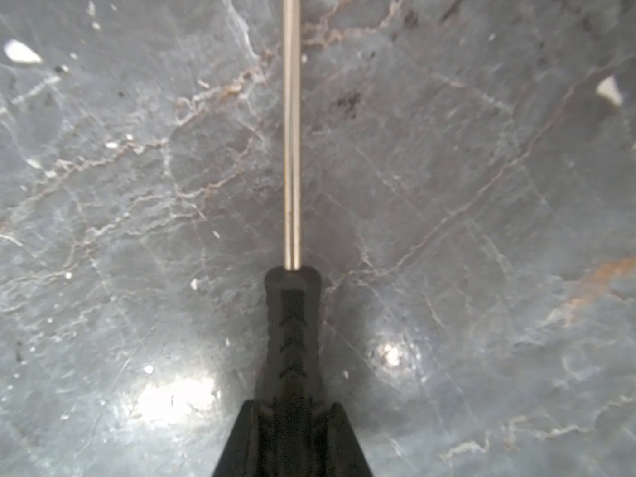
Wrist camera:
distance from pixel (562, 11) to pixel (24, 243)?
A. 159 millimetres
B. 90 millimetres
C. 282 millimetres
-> A.
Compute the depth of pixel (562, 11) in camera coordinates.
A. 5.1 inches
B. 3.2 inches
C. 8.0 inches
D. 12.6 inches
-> B.
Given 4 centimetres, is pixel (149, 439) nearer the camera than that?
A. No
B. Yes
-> A.
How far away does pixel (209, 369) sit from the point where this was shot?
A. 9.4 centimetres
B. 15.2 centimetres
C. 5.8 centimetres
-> A.
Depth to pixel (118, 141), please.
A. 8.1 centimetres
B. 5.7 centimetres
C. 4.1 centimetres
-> A.
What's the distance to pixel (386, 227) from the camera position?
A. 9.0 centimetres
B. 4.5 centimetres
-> A.
